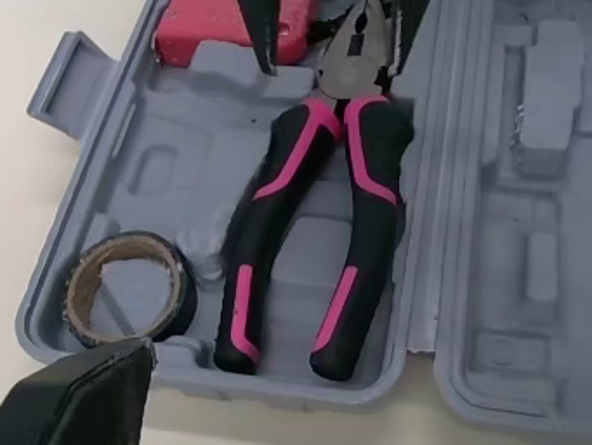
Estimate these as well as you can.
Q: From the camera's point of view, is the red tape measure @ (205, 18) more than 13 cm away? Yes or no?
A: Yes.
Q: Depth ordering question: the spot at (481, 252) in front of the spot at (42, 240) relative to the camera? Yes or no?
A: Yes.
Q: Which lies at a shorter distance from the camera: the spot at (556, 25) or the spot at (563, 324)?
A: The spot at (563, 324).
